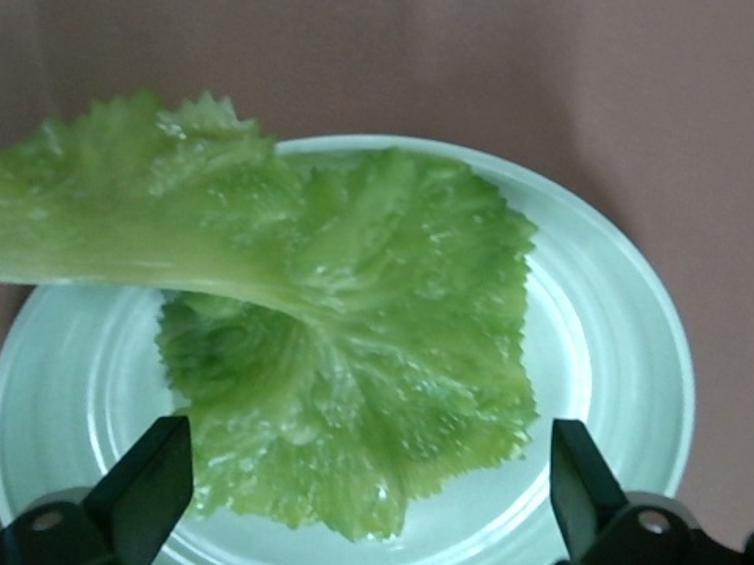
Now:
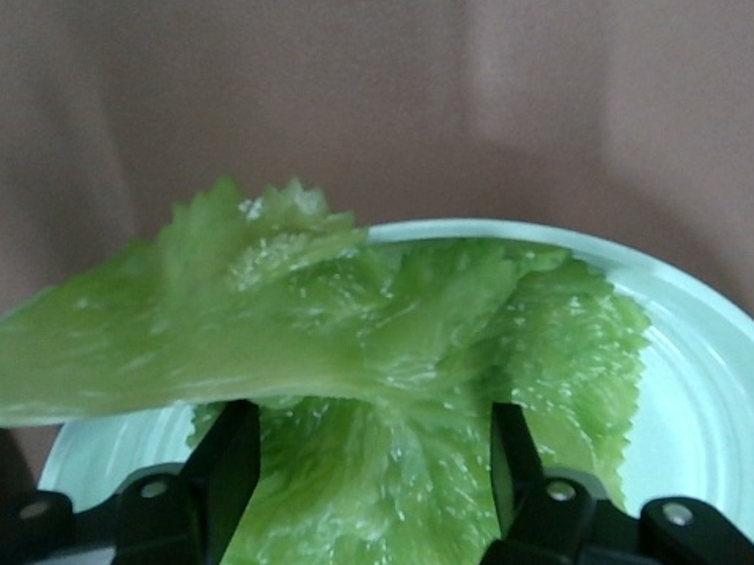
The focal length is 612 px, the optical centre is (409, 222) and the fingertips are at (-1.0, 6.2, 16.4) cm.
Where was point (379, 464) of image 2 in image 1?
[307, 377]
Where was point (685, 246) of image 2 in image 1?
[575, 171]
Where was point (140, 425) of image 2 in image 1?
[85, 335]
